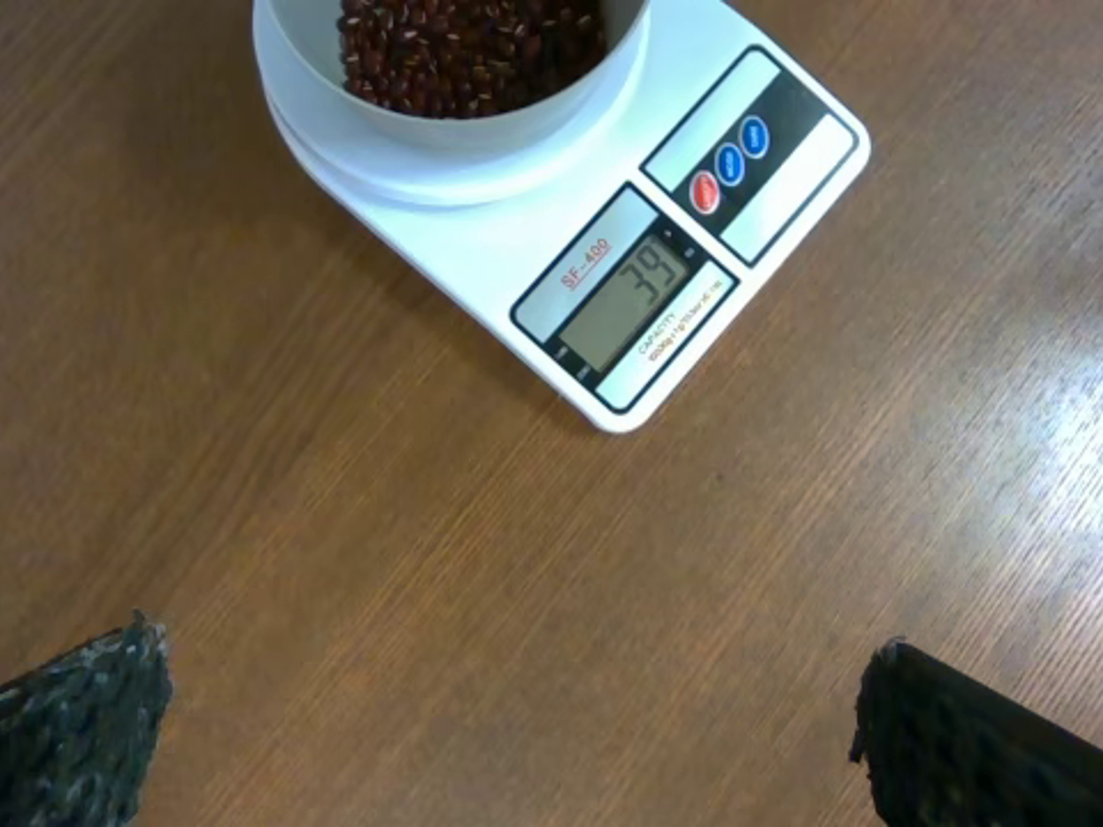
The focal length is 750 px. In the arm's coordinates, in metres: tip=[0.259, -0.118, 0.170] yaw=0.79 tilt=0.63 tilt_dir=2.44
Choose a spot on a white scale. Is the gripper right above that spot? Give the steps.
White scale: at (692, 272)
Where the gripper would land: (548, 590)
Error right in the picture ≈ 0.053 m
Error up in the picture ≈ 0.116 m
Picture right, in the arm's axes = (cos(yaw), sin(yaw)) = (cos(0.79), sin(0.79)) = (0.704, 0.710)
Picture up, in the arm's axes = (-sin(yaw), cos(yaw)) = (-0.710, 0.704)
Move = error right × picture right + error up × picture up = 0.053 × (0.704, 0.710) + 0.116 × (-0.710, 0.704) = (-0.045, 0.119) m
Target = tip + move = (0.259, -0.118) + (-0.045, 0.119) = (0.214, 0.001) m
Distance to move = √((-0.045)² + 0.119²) = 0.127 m
Lined up (within 0.02 m)? 0.127 ≥ 0.02, so no
